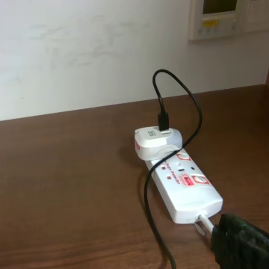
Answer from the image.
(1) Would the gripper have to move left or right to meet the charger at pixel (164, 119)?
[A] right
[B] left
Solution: A
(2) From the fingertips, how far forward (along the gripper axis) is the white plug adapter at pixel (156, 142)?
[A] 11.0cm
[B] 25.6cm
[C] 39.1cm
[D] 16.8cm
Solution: B
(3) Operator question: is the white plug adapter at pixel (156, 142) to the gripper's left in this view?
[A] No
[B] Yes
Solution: A
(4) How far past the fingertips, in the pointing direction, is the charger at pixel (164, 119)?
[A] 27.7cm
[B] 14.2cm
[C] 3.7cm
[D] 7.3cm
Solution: A
